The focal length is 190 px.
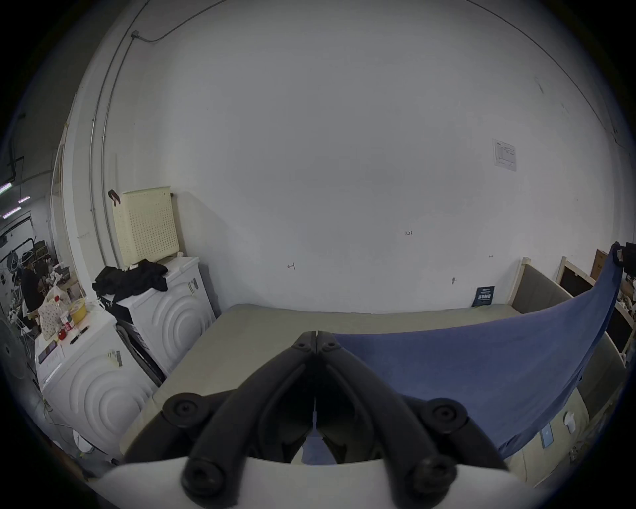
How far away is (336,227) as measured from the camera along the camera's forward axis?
952 millimetres

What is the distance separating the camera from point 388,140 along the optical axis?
757 mm

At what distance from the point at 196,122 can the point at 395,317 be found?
5.618ft

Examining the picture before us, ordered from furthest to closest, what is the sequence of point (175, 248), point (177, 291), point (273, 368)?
point (175, 248), point (177, 291), point (273, 368)

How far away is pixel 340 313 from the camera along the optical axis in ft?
3.515

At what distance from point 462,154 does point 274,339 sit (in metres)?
1.371

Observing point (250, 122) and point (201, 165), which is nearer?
point (250, 122)

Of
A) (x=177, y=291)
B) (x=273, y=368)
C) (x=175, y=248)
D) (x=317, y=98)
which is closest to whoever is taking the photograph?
(x=273, y=368)

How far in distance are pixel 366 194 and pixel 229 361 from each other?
1023mm

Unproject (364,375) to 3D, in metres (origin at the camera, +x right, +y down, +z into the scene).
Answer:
(0.019, 0.050, 0.066)

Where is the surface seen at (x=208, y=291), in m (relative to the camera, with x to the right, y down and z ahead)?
(-0.833, 0.278, 1.260)

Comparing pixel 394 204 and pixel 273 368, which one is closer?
pixel 273 368

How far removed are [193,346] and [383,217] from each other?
1.179 meters

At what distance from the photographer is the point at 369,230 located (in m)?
0.931

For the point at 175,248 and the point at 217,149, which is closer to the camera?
the point at 217,149

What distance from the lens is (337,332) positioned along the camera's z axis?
2.967 ft

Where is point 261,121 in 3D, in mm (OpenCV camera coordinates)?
(-302, -708, 804)

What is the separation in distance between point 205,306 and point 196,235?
487 mm

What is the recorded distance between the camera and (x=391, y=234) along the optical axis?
918mm

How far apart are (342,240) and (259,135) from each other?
2.367 ft

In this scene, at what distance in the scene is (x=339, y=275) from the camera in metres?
1.042

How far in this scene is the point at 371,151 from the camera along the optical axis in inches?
31.21

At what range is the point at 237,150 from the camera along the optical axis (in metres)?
0.874
